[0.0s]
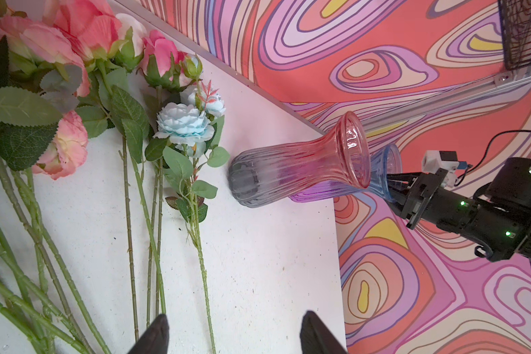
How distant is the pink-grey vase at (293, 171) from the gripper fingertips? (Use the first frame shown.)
The gap from the gripper tips to the pink-grey vase at (293, 171) is around 28.1 centimetres.
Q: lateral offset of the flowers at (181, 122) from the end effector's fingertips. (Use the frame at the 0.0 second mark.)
Measured sideways from the fingers, the position of the flowers at (181, 122) is 5.9 centimetres left.
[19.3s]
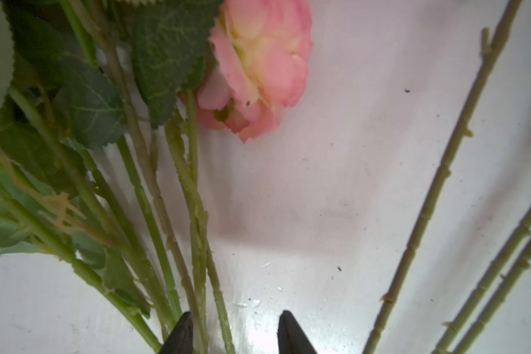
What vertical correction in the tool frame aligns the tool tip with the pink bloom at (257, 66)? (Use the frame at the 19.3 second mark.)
The gripper's vertical error to the pink bloom at (257, 66), expressed in its own frame, is 9.1 centimetres up.
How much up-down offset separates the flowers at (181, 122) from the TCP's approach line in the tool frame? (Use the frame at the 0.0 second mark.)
Looking through the wrist camera, the vertical separation between the gripper's forward line and the flowers at (181, 122) is 4.2 centimetres up.
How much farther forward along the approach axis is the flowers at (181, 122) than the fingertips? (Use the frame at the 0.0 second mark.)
The remaining forward travel before the fingers are even with the flowers at (181, 122) is 21.8 centimetres.
